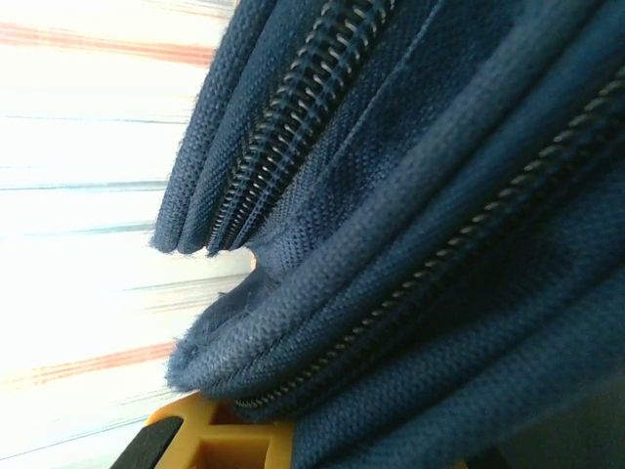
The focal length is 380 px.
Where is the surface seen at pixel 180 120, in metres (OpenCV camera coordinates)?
(-0.239, -0.201, 0.677)

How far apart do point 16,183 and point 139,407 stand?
1.419ft

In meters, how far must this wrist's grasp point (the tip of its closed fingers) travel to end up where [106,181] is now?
0.654

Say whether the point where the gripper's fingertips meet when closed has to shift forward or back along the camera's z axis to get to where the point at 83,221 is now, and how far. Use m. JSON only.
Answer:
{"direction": "forward", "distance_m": 0.529}

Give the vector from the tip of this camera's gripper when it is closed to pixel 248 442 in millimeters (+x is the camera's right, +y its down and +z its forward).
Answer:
(-11, -3, -35)

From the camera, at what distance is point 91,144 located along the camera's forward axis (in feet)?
2.032

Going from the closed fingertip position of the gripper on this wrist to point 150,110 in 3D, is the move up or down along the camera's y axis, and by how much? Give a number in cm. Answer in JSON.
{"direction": "up", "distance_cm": 24.7}

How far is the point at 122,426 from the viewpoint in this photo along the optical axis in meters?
0.678

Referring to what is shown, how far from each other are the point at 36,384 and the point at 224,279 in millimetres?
341

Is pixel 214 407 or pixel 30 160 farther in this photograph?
pixel 30 160

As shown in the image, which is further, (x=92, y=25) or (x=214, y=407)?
(x=92, y=25)

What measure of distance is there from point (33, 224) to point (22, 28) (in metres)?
0.293

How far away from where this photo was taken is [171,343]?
0.703 metres

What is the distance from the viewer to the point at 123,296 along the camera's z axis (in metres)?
0.659

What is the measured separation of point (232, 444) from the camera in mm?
59

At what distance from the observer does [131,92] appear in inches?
25.18

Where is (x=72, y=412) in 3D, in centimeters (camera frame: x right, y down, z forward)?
(-40.9, 30.4, 64.0)

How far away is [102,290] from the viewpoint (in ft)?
2.112

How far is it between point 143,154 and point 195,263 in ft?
0.697

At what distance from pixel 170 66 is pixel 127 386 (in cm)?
57.1

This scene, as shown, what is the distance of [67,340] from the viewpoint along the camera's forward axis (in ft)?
2.058

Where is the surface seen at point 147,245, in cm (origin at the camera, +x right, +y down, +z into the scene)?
(-29.3, 2.1, 67.0)

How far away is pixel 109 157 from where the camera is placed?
2.077 feet

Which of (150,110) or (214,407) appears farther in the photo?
(150,110)

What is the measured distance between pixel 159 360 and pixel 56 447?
0.206 metres
